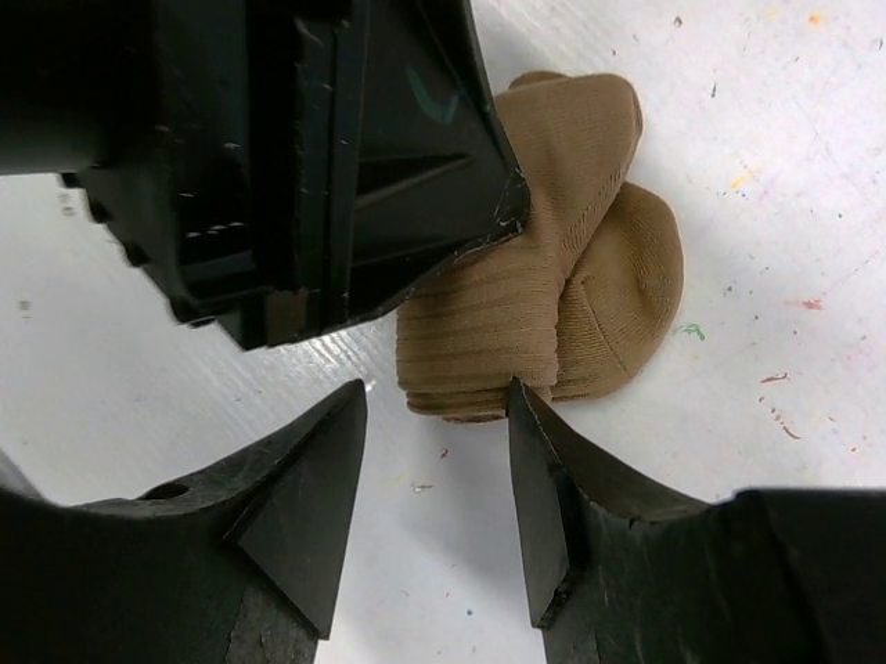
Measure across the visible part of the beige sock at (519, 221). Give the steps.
Physical span: about 9.8 cm
Edge pixels: (453, 418), (567, 80)
Apparent span = sqrt((567 - 453)^2 + (418 - 80)^2) = 357 px
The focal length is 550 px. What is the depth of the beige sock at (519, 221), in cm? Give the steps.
Depth = focal length * physical span / apparent span = 550 * 9.8 / 357 = 15.1 cm
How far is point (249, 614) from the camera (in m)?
0.070
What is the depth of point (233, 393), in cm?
19.5
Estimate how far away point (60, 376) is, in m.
0.200
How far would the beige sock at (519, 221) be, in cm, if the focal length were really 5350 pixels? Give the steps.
Depth = focal length * physical span / apparent span = 5350 * 9.8 / 357 = 146.9 cm
